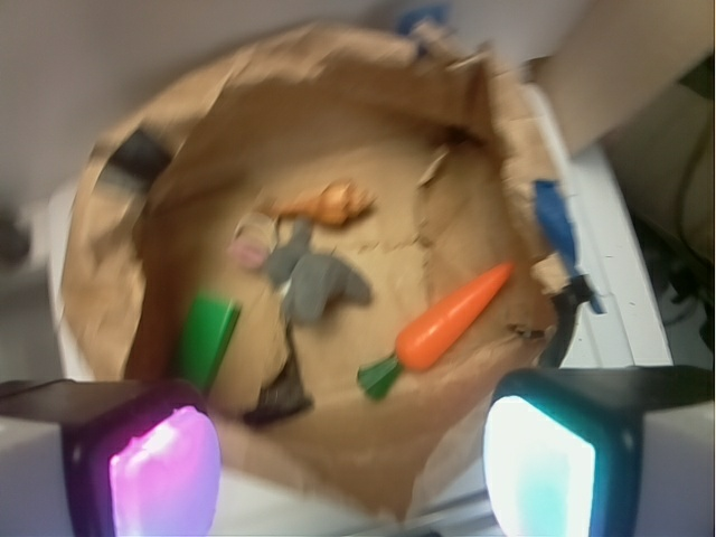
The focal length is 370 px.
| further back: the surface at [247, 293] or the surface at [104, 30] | the surface at [247, 293] |
